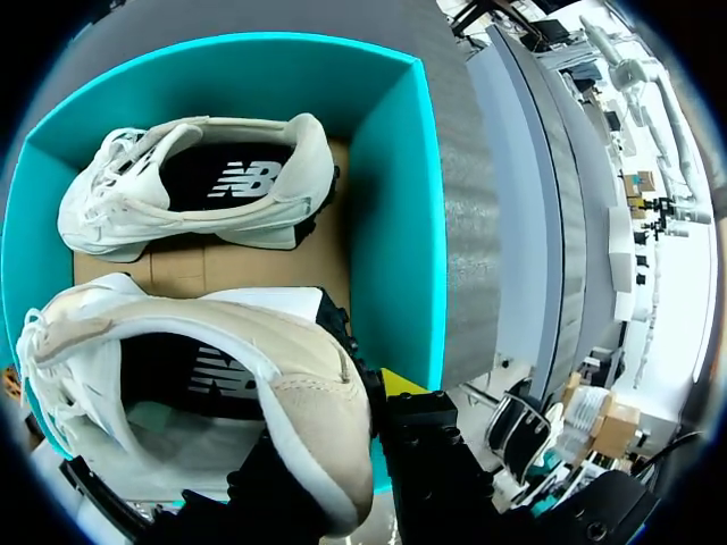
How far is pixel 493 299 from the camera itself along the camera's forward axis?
333 mm

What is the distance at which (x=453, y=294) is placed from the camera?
30.1cm

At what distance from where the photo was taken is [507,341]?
2.051 feet

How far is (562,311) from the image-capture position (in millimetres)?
463

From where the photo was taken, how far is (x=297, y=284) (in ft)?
0.728

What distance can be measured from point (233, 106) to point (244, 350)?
7.50 inches

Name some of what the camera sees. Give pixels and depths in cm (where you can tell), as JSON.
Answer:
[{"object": "beige sneaker", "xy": [194, 376]}, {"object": "white sneaker", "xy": [199, 187], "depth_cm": 14.7}]

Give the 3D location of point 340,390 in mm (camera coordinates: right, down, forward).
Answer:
(-7, 36, 71)

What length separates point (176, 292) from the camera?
180mm

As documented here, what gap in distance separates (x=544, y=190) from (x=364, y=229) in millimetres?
582

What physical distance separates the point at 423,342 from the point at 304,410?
0.085 metres

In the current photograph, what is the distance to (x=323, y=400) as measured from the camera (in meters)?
0.064

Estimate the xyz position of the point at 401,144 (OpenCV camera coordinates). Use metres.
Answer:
(0.025, -0.085, 0.134)

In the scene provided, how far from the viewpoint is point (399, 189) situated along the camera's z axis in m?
0.143

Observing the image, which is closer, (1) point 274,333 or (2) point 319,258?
(1) point 274,333

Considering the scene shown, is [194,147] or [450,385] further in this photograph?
[450,385]

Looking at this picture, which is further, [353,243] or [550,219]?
[550,219]

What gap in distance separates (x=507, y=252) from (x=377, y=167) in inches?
24.04
